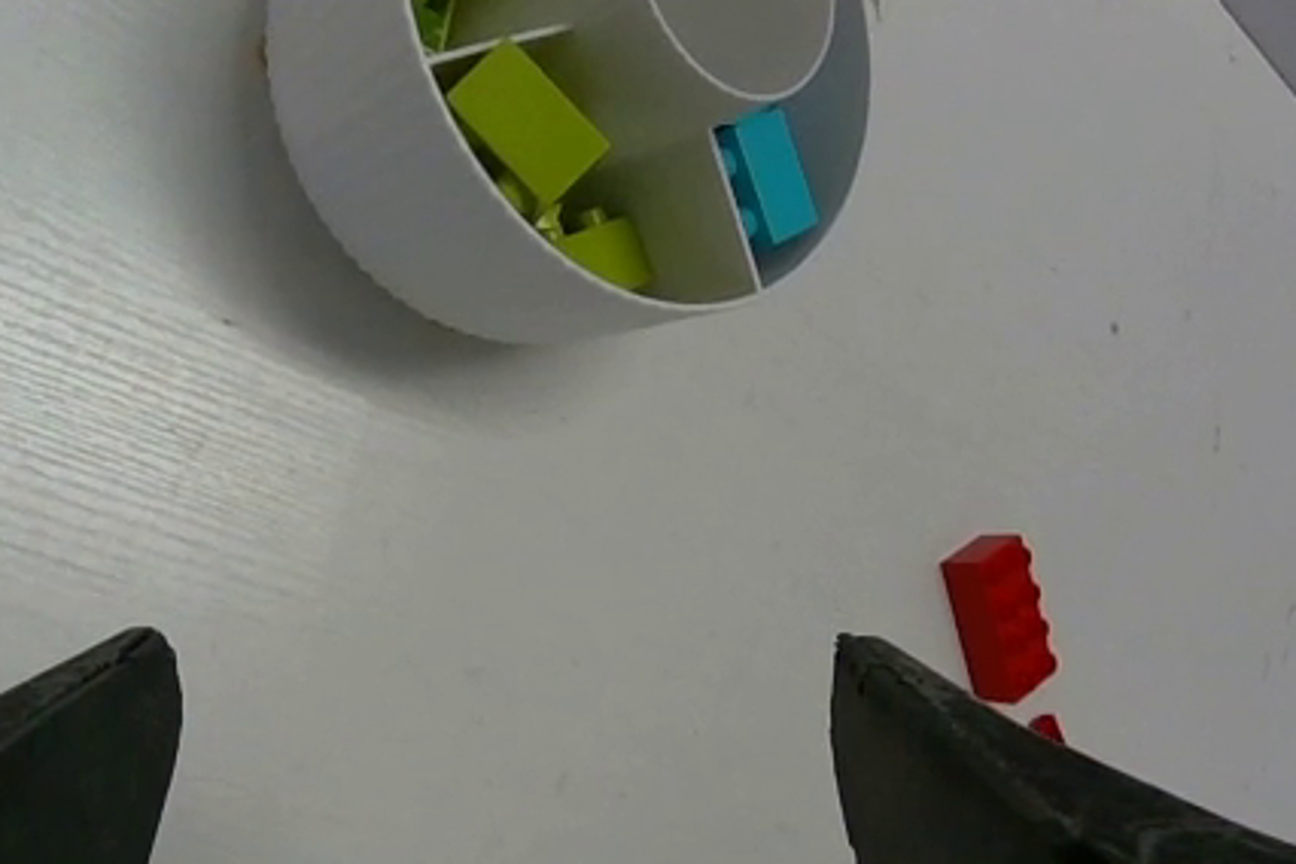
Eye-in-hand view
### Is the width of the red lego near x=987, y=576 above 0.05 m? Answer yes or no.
no

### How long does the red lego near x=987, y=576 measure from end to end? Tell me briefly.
Around 0.069 m long.

